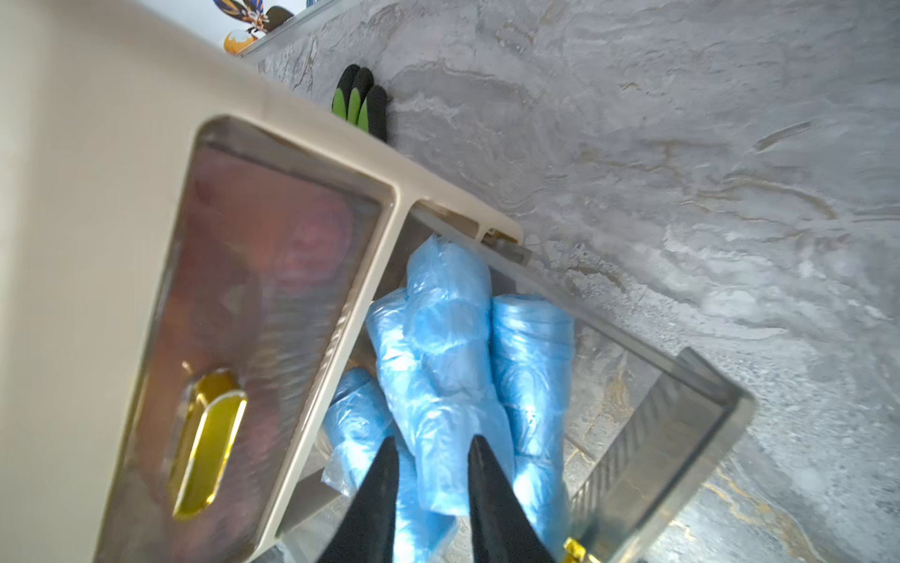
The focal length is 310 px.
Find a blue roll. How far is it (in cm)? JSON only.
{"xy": [357, 417], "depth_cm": 18.3}
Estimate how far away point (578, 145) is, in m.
0.237
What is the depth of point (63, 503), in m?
0.083
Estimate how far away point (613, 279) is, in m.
0.221
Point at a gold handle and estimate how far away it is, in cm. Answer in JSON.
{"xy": [217, 405], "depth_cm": 9.5}
